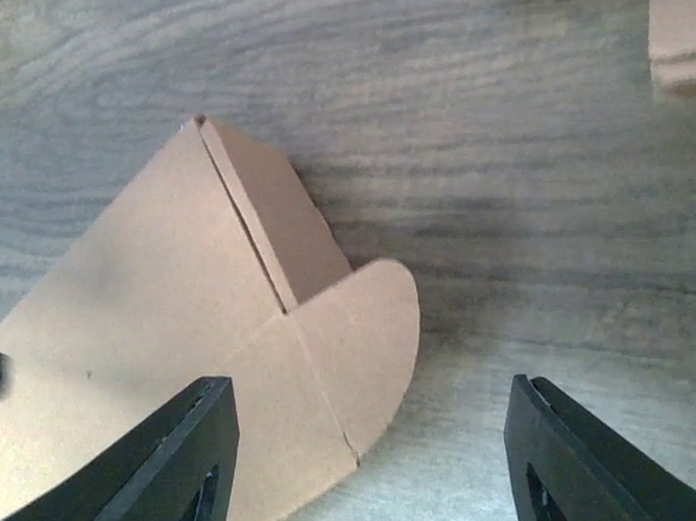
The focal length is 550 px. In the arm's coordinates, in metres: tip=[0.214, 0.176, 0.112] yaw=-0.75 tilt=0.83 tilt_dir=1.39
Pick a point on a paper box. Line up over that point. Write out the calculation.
Paper box: pixel (211, 271)
Spot straight below the gripper: (528, 379)
Error right in the picture ≈ -0.092 m
Error up in the picture ≈ 0.034 m
Picture right, in the arm's axes = (cos(yaw), sin(yaw)) = (cos(-0.75), sin(-0.75)) = (0.732, -0.682)
Picture up, in the arm's axes = (-sin(yaw), cos(yaw)) = (0.682, 0.732)
Move = error right · picture right + error up · picture up = -0.092 · (0.732, -0.682) + 0.034 · (0.682, 0.732) = (-0.044, 0.088) m
New position = tip + move = (0.214, 0.176) + (-0.044, 0.088) = (0.170, 0.264) m
Distance to move = √((-0.044)² + 0.088²) = 0.098 m
Already lined up (within 0.02 m)? 0.098 ≥ 0.02, so no
